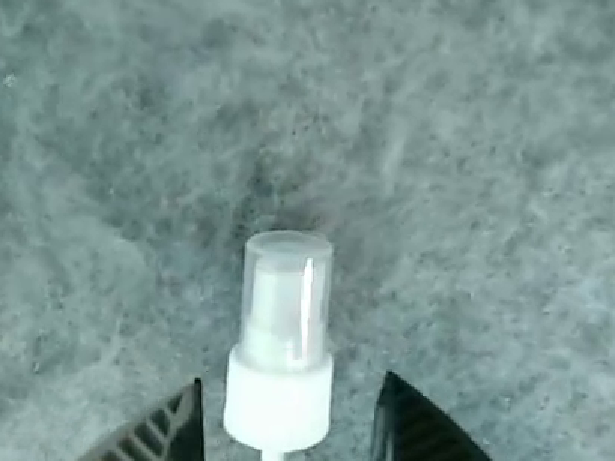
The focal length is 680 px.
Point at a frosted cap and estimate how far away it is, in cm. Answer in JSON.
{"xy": [286, 263], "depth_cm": 12.8}
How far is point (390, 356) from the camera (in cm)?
15.2
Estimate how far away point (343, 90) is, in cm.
12.5
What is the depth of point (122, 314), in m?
0.147
